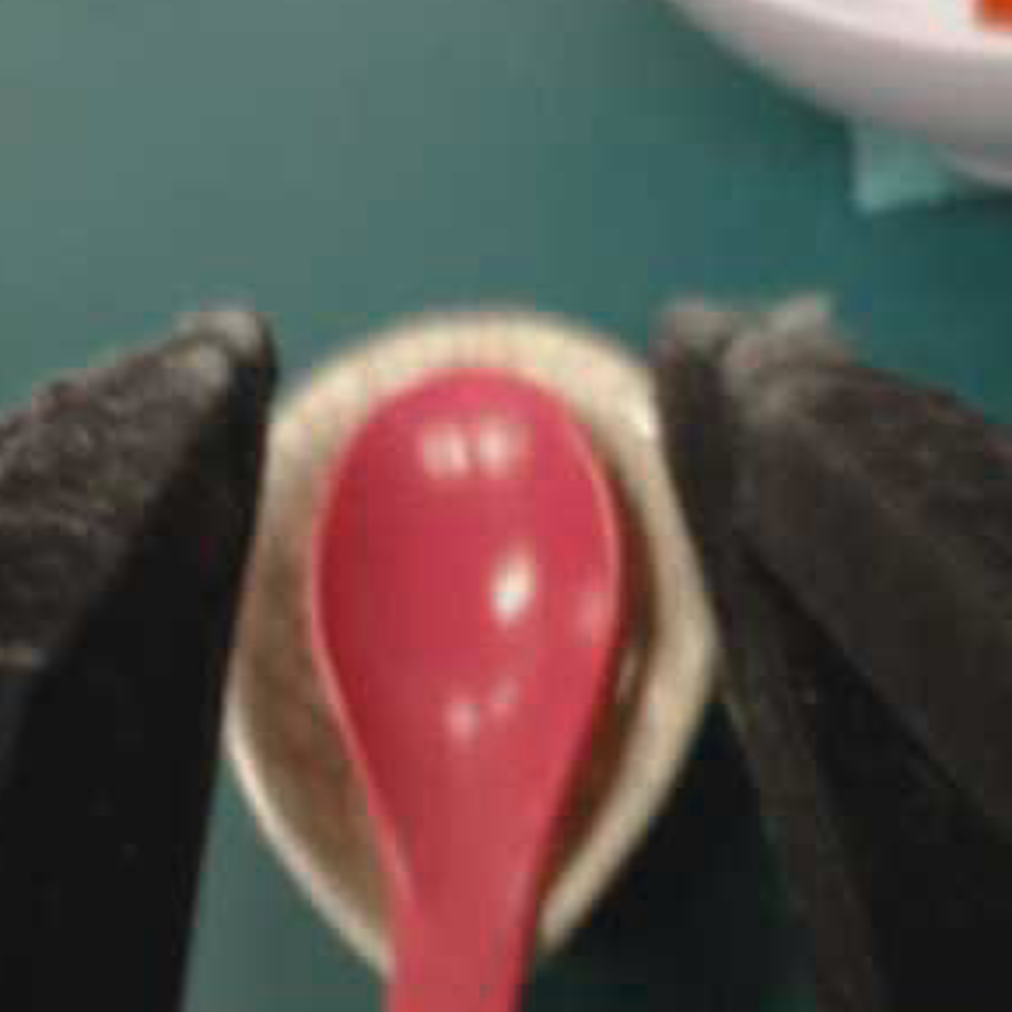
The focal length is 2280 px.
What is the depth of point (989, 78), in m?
0.263
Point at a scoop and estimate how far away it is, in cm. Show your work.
Position in the image: (474, 544)
Endpoints: (337, 702), (604, 702)
Apparent span = 604 − 337 = 267 px
Real span ≈ 3.2 cm
Depth = focal length × real span ÷ apparent span = 2280 × 3.2 ÷ 267 = 27.3 cm
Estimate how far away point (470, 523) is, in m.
0.280
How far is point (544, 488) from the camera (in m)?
0.278
